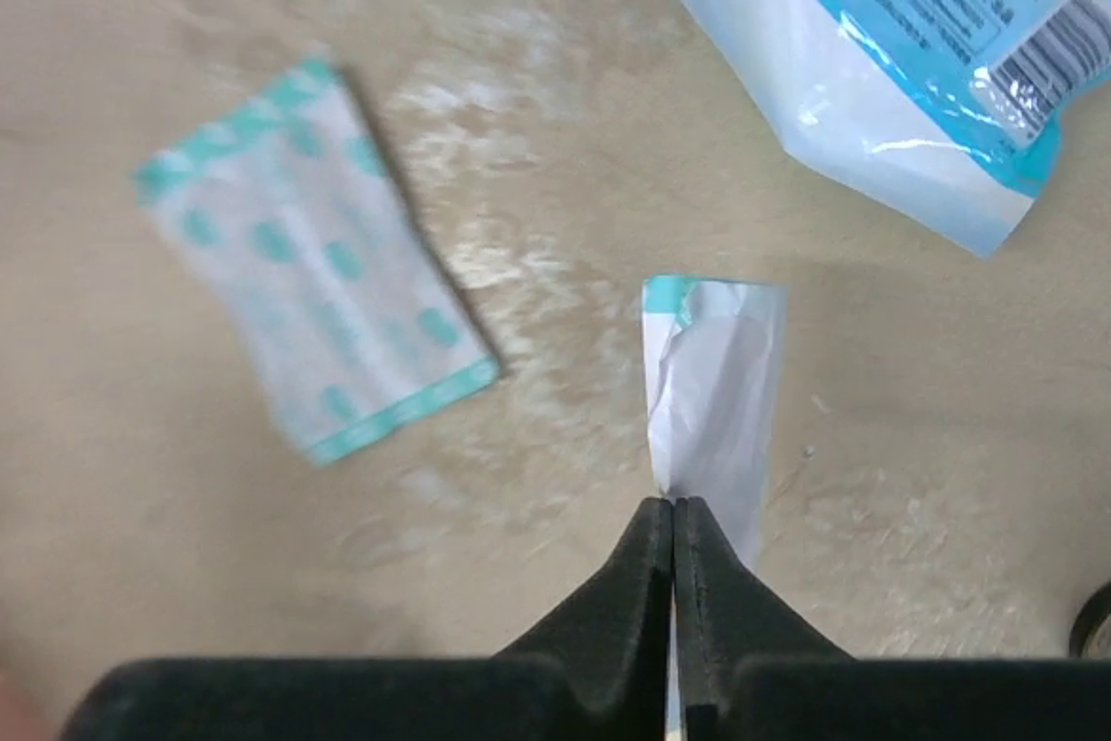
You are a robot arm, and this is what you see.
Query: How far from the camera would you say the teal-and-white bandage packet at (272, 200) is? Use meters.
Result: ~0.206 m
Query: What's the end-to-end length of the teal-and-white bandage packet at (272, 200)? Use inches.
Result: ~3.4 in
